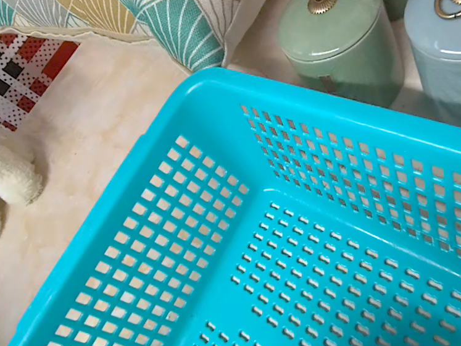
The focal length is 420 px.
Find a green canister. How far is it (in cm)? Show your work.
Pixel: (336, 37)
Opposite edges: (289, 61), (391, 28)
Apparent size = sqrt((391 - 289)**2 + (61 - 28)**2) = 107 px
Physical size ~ 7.6 cm
Distance = focal length * physical size / apparent size = 420 * 7.6 / 107 = 29.8 cm
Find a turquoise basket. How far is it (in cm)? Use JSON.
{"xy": [394, 246], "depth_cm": 28.9}
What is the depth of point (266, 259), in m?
0.33
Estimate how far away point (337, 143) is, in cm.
24.6
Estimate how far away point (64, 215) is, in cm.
46.5
